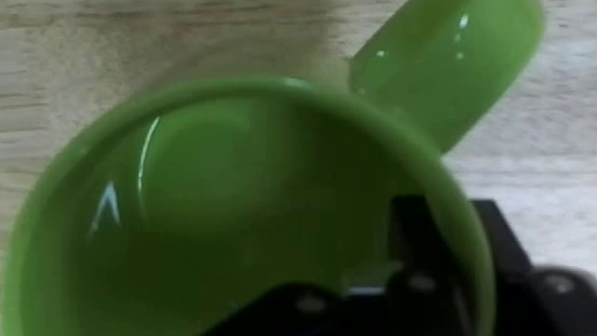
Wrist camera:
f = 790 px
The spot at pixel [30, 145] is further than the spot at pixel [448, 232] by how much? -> 0.157 metres
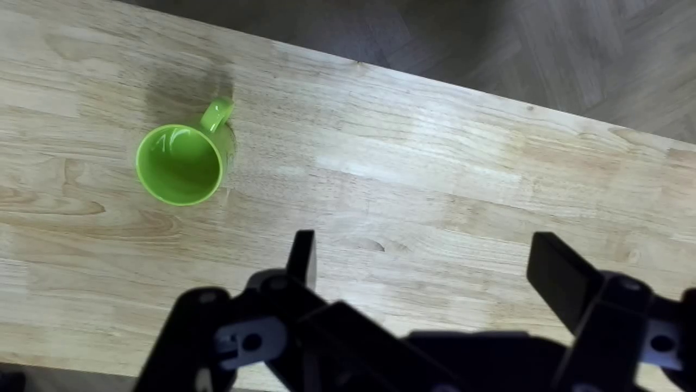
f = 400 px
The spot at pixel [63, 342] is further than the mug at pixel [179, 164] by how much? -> 0.086 metres
